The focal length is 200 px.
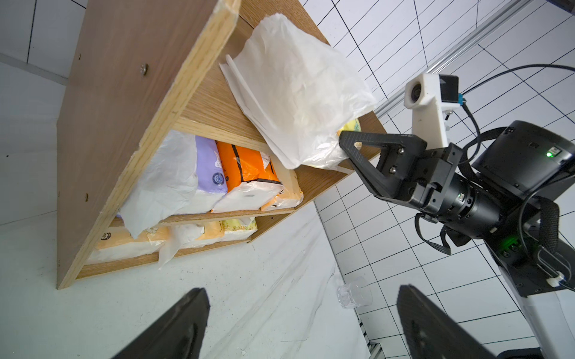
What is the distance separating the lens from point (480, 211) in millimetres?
189

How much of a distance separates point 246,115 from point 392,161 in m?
0.14

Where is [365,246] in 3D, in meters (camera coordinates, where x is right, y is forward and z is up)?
(0.280, 0.806, -0.250)

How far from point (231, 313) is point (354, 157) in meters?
0.39

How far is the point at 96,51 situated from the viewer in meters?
0.20

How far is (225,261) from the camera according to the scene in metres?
0.45

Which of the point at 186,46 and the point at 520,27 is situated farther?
the point at 520,27

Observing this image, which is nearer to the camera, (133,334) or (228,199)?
(228,199)

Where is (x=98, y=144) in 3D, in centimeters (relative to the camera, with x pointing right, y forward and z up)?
(-17.5, 17.8, 2.9)

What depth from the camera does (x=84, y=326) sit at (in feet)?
0.85

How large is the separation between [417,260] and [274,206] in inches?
23.54

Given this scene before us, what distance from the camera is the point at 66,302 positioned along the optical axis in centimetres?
25.9

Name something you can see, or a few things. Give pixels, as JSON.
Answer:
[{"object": "yellow pack", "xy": [351, 125]}]

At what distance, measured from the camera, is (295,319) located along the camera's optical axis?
0.52m

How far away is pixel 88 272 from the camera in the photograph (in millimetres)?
272

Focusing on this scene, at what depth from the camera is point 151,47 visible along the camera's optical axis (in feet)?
0.40

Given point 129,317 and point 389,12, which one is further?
point 389,12

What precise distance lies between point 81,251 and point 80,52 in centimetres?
21.7
